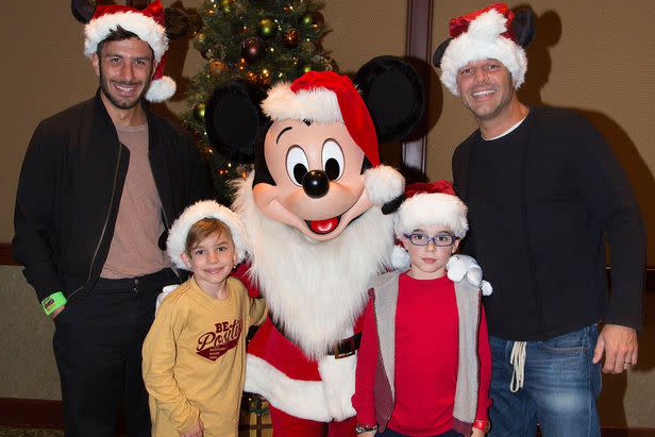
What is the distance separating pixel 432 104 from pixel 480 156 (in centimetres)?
145

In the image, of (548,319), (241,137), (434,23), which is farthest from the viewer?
(434,23)

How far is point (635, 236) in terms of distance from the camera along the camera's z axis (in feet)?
5.70

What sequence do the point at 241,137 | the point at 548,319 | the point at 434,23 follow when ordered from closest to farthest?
the point at 548,319
the point at 241,137
the point at 434,23

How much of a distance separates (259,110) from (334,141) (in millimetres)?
320

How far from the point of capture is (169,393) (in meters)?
1.92

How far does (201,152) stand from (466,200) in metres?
1.30

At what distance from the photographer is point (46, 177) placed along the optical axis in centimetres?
211

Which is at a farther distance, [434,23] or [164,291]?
[434,23]

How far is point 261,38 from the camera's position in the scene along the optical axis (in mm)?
2693

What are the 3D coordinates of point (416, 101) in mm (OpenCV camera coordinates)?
(317, -417, 2116)

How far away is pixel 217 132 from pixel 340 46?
1.43m

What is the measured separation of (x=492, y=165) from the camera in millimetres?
1921

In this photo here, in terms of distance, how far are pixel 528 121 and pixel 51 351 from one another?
301 cm

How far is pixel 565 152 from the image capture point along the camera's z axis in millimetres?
1814

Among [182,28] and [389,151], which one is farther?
[389,151]

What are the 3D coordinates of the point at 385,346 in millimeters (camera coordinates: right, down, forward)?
(183, 404, 1879)

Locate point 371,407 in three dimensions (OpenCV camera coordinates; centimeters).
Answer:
(14, 61, 192)

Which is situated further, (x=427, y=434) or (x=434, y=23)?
(x=434, y=23)

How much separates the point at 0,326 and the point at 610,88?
12.2ft

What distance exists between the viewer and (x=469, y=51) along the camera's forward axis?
191 cm

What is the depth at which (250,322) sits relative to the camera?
2.16 meters

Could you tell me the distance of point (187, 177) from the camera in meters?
2.37
